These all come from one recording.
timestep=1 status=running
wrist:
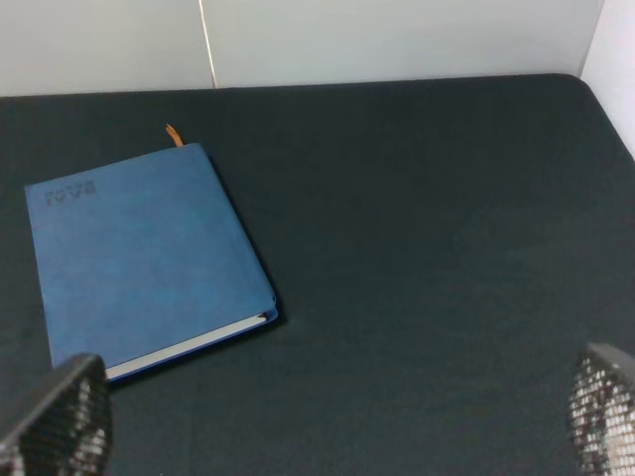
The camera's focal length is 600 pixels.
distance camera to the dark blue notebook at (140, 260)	18 inches.
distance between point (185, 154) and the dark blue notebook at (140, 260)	5 inches.
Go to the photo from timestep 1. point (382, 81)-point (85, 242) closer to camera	Point (85, 242).
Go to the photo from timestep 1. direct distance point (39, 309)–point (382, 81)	17 inches.
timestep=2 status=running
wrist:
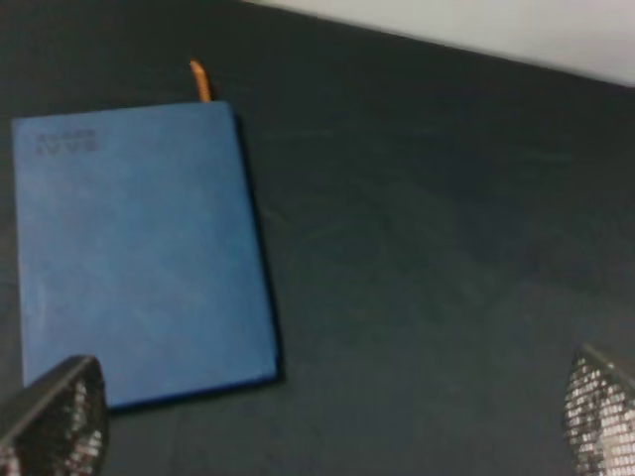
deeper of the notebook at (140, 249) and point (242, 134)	Point (242, 134).
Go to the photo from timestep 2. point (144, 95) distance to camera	19 inches.
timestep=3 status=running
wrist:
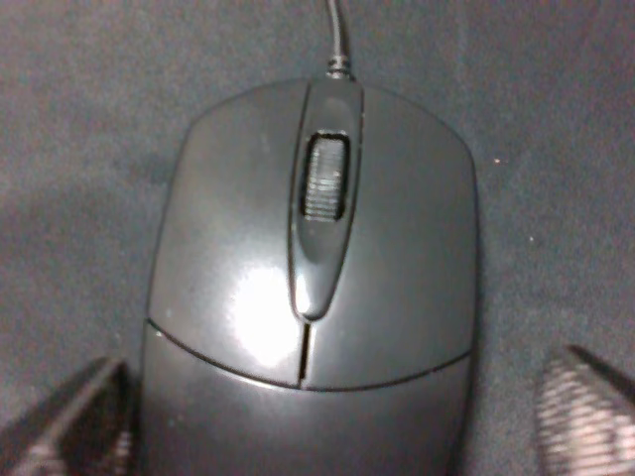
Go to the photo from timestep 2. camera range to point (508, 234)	19 inches.
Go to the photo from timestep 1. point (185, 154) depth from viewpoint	22 inches.
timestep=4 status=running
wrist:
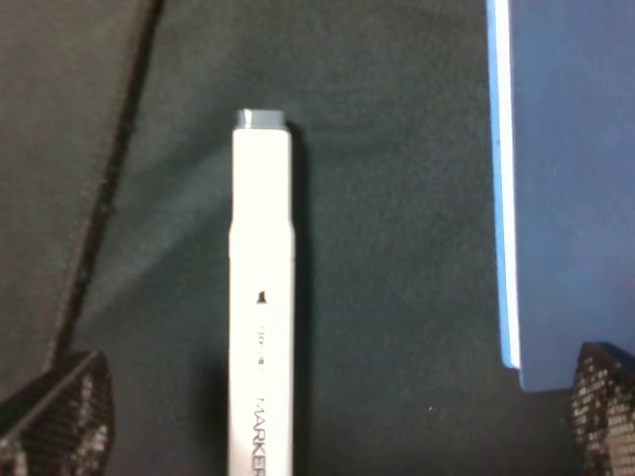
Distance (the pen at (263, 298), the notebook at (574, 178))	3 inches.
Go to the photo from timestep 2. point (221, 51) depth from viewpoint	20 inches.
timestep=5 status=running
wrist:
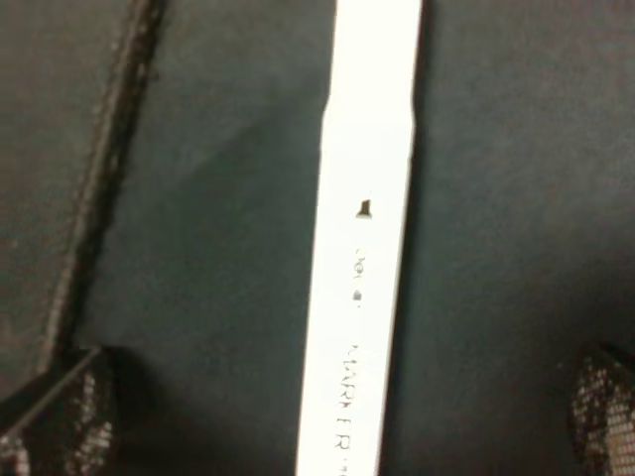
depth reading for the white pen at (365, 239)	4 inches.
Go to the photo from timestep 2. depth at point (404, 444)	16 inches.
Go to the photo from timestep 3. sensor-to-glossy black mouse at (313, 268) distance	4 inches.
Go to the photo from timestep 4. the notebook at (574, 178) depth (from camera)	6 inches.
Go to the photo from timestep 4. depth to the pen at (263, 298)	6 inches.
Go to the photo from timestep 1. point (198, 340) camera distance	16 inches.
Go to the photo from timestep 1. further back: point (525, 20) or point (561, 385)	Point (525, 20).
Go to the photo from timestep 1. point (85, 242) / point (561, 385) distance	14 inches.
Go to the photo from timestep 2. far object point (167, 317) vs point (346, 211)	Point (346, 211).
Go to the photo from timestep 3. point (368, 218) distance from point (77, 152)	3 inches.
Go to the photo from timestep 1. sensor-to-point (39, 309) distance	18 inches.
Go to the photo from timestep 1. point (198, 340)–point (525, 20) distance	18 inches.
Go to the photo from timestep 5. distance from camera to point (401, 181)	4 inches.
